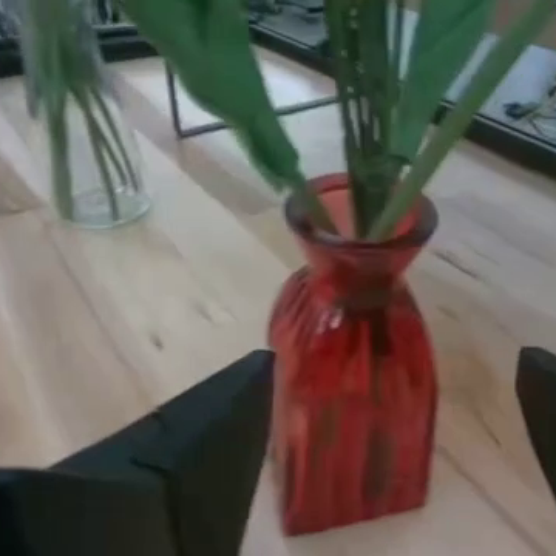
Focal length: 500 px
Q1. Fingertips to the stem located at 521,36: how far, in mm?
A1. It measures 67 millimetres.

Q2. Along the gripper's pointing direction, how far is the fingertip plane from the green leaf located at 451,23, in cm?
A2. Estimated 2.8 centimetres.

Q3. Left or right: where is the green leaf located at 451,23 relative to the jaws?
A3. Should be right.

